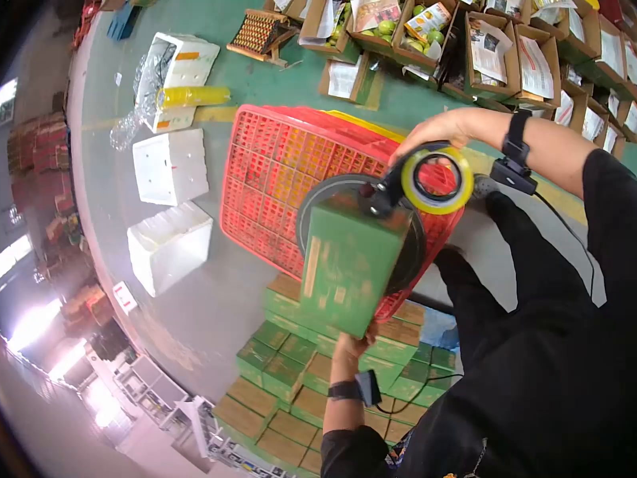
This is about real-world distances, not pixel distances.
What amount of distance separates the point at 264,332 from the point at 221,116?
1.236m

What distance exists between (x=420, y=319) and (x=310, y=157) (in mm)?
854

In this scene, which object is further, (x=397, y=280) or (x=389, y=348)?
(x=389, y=348)

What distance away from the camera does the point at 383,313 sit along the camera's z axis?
1.935ft

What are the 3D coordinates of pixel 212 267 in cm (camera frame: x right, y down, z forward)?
(-90.1, 23.8, 192.2)

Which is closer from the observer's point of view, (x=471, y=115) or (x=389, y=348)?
(x=471, y=115)

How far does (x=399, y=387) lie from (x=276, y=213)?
3.323 feet

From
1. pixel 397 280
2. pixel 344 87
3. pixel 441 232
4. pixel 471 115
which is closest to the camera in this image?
pixel 471 115

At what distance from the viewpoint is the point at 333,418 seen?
35.4 cm

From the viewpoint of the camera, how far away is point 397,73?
0.786 meters

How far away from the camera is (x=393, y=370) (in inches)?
37.11

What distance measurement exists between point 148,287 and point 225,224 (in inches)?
47.41

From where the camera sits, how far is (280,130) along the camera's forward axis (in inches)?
20.19

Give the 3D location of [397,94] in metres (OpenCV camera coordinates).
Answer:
(0.328, -0.632, 0.889)

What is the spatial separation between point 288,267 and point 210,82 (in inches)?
51.77

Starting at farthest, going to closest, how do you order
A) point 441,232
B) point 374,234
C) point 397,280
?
point 397,280 → point 441,232 → point 374,234

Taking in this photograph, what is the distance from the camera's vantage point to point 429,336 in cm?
121.0

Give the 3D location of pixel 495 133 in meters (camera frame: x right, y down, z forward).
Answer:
(0.209, -0.129, 0.218)

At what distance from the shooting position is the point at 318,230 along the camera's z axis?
1.248 ft

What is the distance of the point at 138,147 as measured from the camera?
1.537m

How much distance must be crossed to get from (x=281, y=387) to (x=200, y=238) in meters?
1.144

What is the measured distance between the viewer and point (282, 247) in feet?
2.144
